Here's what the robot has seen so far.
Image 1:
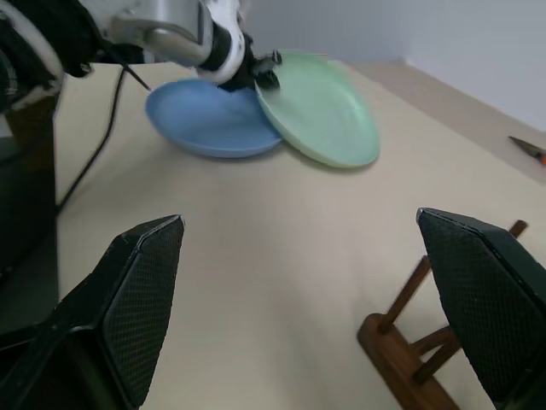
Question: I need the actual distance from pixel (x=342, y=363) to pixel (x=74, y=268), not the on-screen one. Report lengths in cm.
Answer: roughly 21.3 centimetres

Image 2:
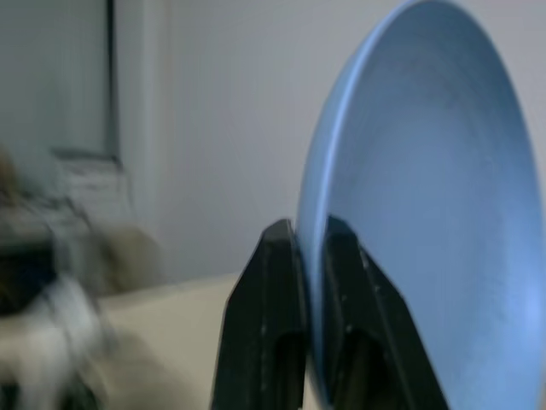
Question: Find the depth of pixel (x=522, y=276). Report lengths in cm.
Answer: roughly 17.7 centimetres

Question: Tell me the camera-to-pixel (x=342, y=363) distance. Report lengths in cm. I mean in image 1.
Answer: roughly 23.2 centimetres

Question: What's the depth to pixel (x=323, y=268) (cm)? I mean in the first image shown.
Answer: roughly 29.2 centimetres

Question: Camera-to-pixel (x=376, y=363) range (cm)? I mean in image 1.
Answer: roughly 23.1 centimetres

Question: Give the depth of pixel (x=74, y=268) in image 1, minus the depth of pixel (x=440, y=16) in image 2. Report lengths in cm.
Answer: 14.8 centimetres

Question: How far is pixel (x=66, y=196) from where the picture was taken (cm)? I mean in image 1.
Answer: roughly 31.0 centimetres

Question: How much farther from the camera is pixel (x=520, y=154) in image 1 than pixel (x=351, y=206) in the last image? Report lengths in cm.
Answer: 41.8 centimetres

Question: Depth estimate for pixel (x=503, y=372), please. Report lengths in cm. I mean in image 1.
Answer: roughly 6.5 centimetres

